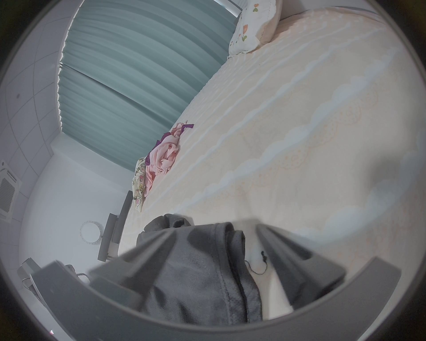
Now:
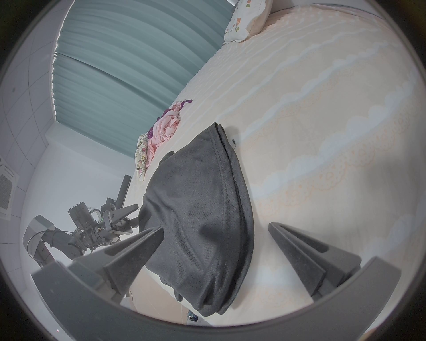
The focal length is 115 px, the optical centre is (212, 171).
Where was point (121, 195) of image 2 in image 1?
[123, 213]
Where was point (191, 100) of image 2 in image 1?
[192, 125]
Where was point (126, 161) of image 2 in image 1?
[130, 177]
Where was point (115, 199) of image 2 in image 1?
[117, 215]
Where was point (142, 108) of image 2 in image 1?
[147, 125]
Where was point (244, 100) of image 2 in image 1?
[281, 155]
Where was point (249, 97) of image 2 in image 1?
[292, 152]
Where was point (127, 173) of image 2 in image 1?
[130, 189]
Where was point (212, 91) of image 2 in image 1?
[217, 117]
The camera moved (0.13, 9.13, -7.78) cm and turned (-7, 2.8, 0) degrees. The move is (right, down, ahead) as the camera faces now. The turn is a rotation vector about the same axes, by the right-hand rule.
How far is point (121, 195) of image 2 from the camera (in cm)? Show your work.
In image 1: (123, 213)
Lens distortion: too large to triangulate
Estimated depth ≈ 204.4 cm
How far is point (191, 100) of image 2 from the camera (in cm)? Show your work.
In image 1: (192, 125)
Lens distortion: too large to triangulate
Estimated depth ≈ 43.2 cm
